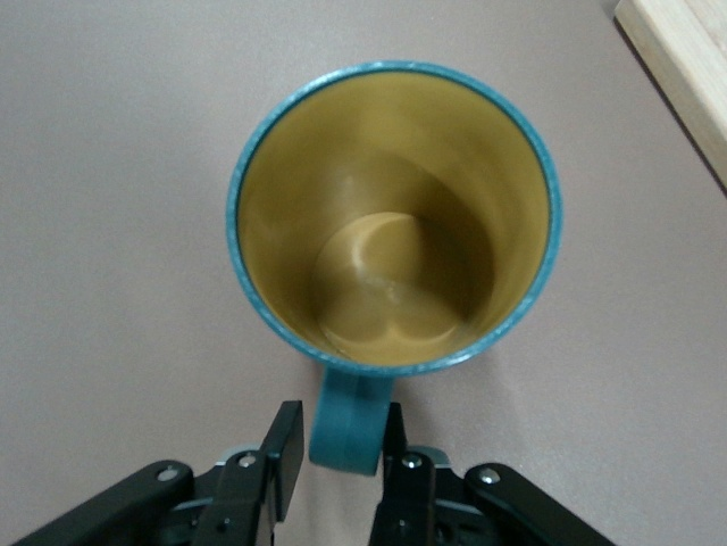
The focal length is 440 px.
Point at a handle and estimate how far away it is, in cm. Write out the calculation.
Location: (352, 412)
Opposite edges: (316, 414), (384, 428)
Apparent size = √((384 − 316)² + (428 − 414)²) = 69 px
Actual size ≈ 2.0 cm
Depth = focal length × actual size ÷ apparent size = 440 × 2.0 ÷ 69 = 12.8 cm
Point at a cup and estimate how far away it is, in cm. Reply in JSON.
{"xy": [394, 213], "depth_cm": 19.5}
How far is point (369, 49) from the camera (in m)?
0.236
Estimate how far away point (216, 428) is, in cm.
18.8
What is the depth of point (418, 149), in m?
0.142
